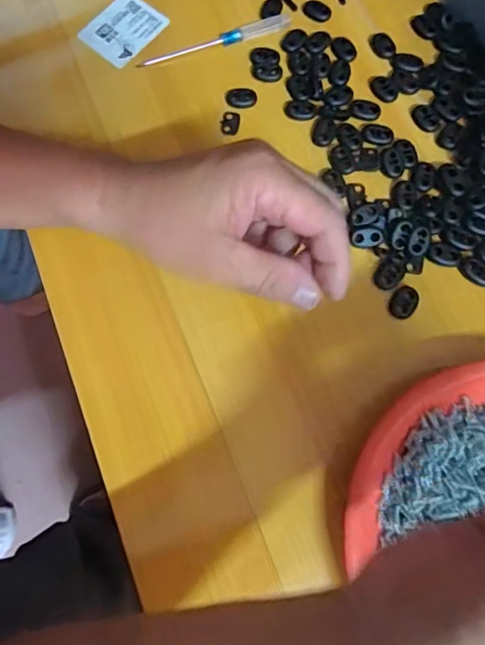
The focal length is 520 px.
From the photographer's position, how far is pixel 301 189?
0.808 feet

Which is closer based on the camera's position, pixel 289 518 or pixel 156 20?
pixel 289 518

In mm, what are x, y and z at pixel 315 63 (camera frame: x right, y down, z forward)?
(55, -195, 371)

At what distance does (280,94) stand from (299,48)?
0.137 ft

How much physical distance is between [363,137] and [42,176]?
226 millimetres

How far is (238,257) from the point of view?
0.849 feet

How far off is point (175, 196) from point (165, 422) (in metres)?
0.151

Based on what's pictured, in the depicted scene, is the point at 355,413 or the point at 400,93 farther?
the point at 400,93

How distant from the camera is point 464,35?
0.381 meters

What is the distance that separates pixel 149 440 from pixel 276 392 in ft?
0.270

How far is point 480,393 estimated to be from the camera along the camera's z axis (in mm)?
330

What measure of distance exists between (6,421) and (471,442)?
669 millimetres

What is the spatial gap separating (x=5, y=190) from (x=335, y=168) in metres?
0.221

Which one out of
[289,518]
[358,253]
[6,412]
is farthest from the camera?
[6,412]

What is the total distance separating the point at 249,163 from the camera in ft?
0.795

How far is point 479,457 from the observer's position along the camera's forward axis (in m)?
0.325

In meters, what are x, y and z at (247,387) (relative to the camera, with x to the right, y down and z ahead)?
(0.001, 0.036, 0.339)

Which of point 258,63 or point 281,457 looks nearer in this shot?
point 281,457

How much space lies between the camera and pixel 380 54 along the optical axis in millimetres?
379

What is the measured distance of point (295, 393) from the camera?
1.105 feet

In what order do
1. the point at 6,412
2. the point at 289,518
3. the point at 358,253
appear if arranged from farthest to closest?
1. the point at 6,412
2. the point at 358,253
3. the point at 289,518

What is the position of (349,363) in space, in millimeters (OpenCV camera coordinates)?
(64, 21, 344)

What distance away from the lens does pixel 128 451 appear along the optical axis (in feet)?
1.073
